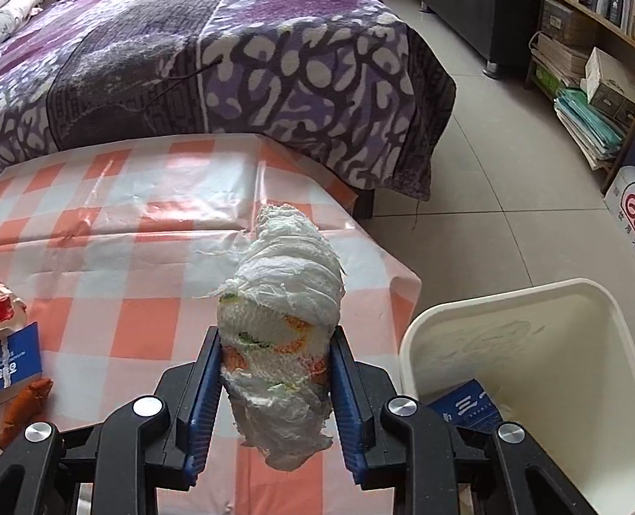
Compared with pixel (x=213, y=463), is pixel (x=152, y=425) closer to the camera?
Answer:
yep
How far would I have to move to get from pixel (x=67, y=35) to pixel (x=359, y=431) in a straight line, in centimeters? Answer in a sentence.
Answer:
The estimated distance from pixel (x=359, y=431) to pixel (x=67, y=35) is 96.6 cm.
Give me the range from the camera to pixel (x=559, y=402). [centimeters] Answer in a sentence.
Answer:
The camera's distance to pixel (x=559, y=402) comes out to 33.4 cm.
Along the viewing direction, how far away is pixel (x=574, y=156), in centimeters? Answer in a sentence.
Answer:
The picture puts pixel (x=574, y=156) at a depth of 78.0 cm.
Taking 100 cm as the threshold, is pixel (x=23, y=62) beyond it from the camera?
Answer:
nope
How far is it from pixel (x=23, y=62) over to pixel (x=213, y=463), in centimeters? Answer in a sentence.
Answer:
Measured in 3D, the distance from pixel (x=23, y=62) to pixel (x=213, y=463) is 89.3 cm.
